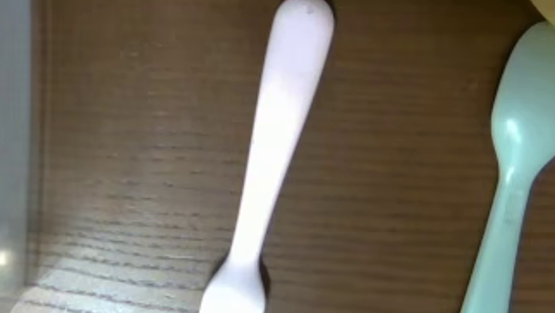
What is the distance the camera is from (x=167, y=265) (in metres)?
0.22

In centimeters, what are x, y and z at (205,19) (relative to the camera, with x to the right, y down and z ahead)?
(-2.7, -5.0, 21.0)

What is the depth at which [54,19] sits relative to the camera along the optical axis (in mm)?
205

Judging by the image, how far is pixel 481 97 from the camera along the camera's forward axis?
222 millimetres

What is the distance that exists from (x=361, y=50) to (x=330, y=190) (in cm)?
5.3

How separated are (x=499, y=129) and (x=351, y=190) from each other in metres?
0.06

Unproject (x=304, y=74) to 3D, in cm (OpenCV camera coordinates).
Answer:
(0.9, -2.9, 20.9)

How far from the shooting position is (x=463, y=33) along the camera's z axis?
21.8 centimetres

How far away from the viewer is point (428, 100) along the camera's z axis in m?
0.22

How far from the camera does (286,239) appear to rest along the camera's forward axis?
0.738ft

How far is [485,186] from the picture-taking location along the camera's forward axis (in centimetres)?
22.8

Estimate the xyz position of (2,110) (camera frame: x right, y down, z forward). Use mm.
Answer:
(-107, -18, 208)

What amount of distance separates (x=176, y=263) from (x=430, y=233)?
0.335 ft

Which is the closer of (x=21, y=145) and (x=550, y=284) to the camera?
(x=21, y=145)

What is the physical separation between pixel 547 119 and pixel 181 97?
0.437 ft

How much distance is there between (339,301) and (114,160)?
0.11 metres

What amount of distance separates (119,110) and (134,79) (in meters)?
0.01

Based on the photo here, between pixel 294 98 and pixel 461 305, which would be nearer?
pixel 294 98

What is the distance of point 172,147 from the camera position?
0.709 feet

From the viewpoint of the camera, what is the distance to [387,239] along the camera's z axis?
22.8cm

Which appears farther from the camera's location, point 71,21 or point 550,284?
point 550,284
